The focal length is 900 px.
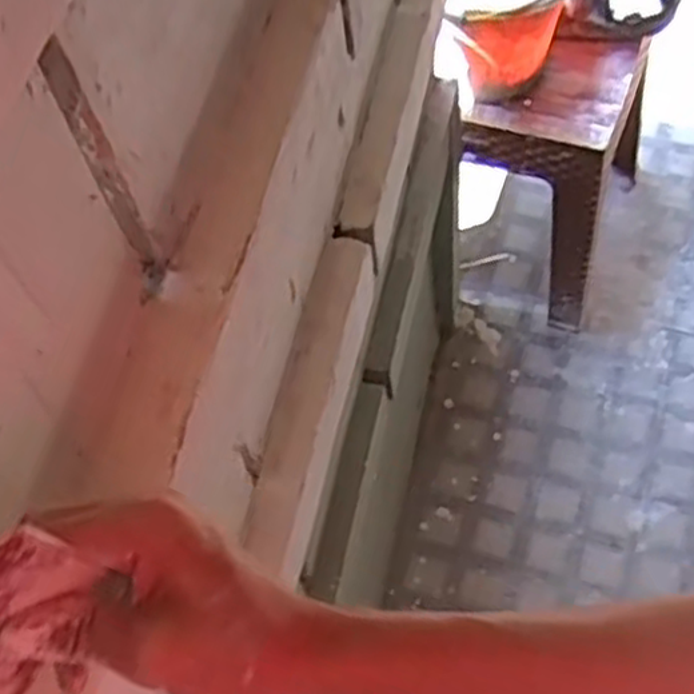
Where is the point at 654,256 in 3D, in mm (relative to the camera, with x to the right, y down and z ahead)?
(646, -181, 1878)

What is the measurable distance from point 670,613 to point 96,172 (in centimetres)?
34.2

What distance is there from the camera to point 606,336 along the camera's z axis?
1.772 meters

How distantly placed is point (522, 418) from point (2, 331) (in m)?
1.387

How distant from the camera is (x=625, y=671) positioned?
352 millimetres

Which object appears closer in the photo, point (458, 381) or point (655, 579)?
point (655, 579)

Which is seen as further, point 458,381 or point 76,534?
point 458,381

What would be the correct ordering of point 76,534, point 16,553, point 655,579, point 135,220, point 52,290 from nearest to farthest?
point 16,553 < point 76,534 < point 52,290 < point 135,220 < point 655,579

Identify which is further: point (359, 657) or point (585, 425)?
point (585, 425)

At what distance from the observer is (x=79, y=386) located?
1.498 ft

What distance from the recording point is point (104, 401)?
1.561 feet

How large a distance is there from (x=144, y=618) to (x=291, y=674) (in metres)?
0.060

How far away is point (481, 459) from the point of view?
1.654 meters

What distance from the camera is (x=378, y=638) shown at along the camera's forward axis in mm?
347

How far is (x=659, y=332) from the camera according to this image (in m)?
1.789

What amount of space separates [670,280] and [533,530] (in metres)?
0.637

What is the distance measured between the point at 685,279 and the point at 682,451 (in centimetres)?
40.1

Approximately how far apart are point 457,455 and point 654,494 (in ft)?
1.209

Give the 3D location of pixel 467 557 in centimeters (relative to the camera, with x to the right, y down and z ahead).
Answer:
(21.6, 37.6, 154.6)

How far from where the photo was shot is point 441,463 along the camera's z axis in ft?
5.420

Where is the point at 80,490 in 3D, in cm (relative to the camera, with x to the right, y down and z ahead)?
(-13.1, 7.3, 44.9)

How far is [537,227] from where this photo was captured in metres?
1.850

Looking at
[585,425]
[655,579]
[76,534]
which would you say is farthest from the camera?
[585,425]
